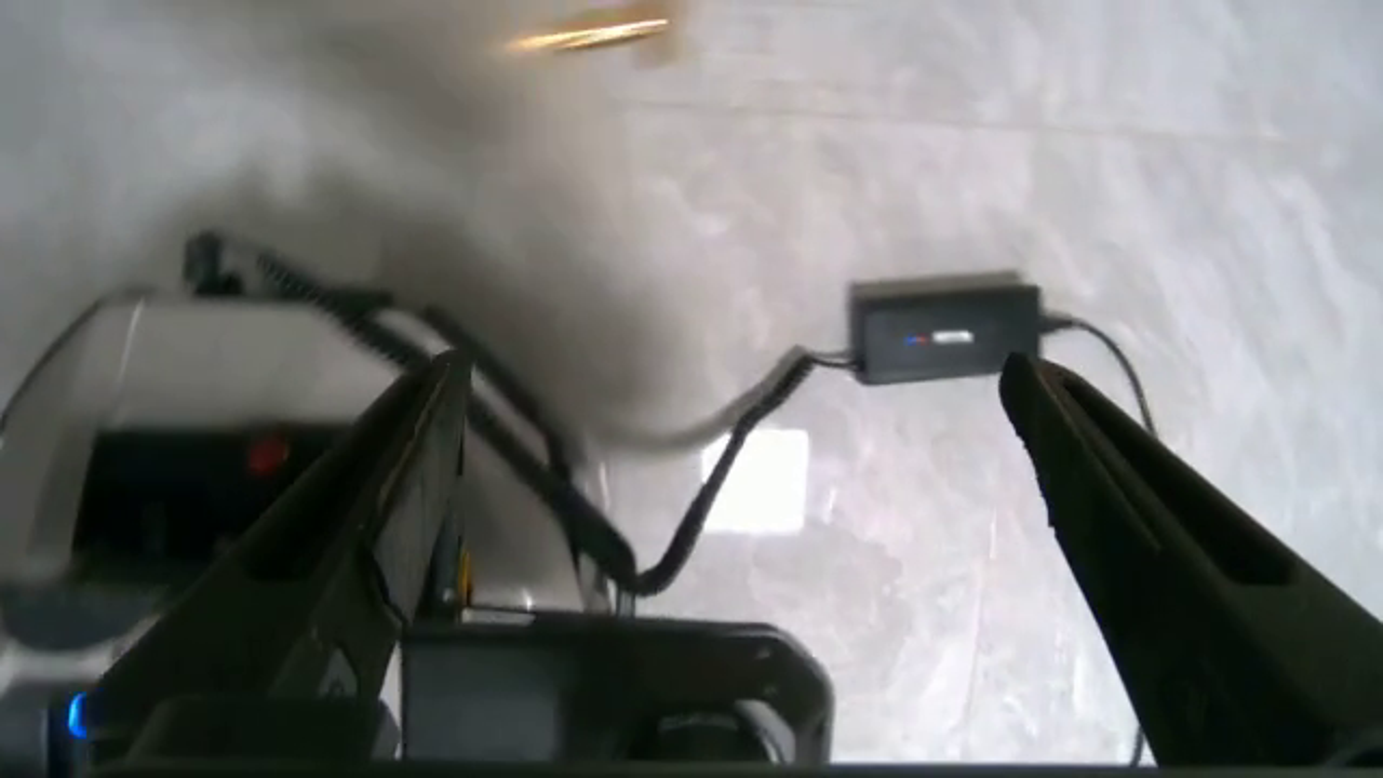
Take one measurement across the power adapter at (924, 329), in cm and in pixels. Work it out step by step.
True span ≈ 21.6 cm
Endpoints: (853, 335), (1042, 320)
Span in pixels = √((1042 - 853)² + (335 - 320)²) = 190 px
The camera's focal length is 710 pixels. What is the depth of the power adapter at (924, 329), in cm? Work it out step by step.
Distance from the camera = focal length × true span / span in pixels = 710 × 21.6 / 190 = 80.7 cm
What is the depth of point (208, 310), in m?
0.541
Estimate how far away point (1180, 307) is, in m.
0.845
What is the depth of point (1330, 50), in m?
0.792
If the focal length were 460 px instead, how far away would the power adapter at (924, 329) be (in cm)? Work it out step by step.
Distance from the camera = focal length × true span / span in pixels = 460 × 21.6 / 190 = 52.3 cm
